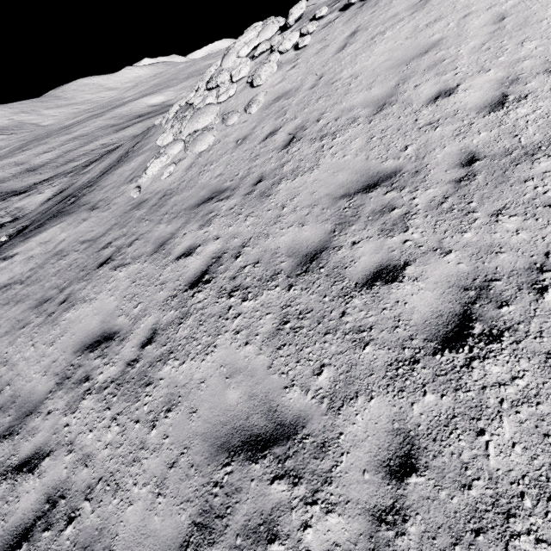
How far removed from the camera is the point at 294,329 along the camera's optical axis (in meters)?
3.67

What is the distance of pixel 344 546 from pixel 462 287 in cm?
268

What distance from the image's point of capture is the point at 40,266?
32.7 ft

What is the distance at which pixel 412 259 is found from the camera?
11.6 ft

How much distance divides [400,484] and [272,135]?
7.78 m

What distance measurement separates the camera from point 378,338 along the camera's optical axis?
3.12 m

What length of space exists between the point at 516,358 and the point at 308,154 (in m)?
5.28

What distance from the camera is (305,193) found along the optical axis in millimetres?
5406

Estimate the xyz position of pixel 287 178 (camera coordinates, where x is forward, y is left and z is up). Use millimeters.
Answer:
(6016, -254, 2115)

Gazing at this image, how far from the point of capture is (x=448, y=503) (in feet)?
6.96

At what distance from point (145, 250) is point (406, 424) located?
6.58 m

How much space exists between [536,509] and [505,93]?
569 cm

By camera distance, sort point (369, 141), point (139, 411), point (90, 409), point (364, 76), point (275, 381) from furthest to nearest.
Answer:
point (364, 76), point (369, 141), point (90, 409), point (139, 411), point (275, 381)

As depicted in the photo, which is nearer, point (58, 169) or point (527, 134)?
point (527, 134)

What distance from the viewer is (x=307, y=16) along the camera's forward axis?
11.7 metres

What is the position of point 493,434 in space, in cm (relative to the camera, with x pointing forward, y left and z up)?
(224, -178, -129)

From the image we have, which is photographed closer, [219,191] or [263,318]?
[263,318]

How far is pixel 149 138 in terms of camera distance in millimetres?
15797

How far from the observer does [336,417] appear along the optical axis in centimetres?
281

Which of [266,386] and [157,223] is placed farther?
[157,223]

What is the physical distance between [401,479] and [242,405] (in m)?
1.79

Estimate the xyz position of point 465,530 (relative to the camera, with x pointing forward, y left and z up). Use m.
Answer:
(2.00, -1.38, -1.85)

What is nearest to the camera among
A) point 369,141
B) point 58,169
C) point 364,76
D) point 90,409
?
point 90,409
